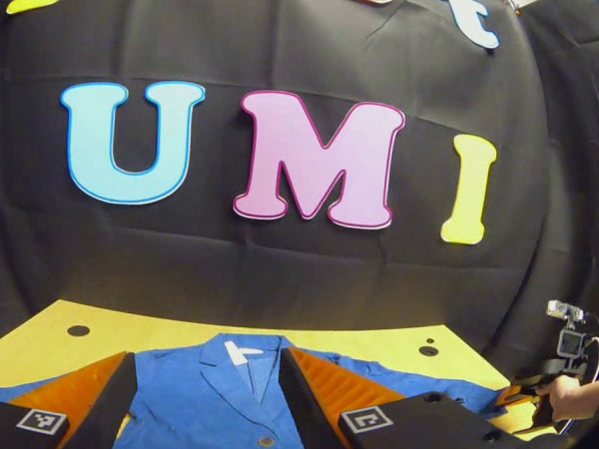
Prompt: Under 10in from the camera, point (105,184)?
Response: no

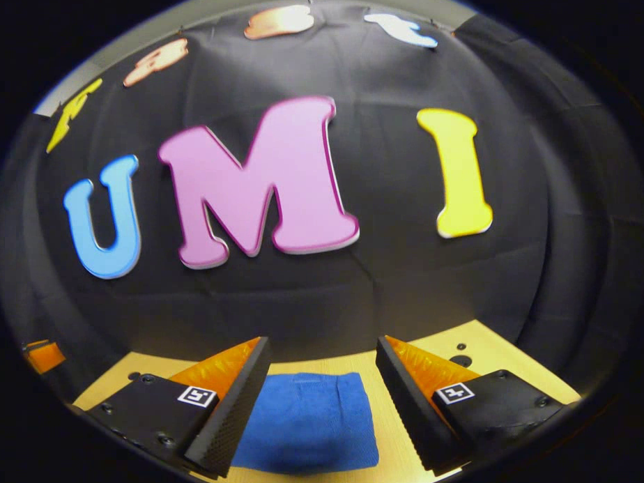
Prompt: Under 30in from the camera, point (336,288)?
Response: yes

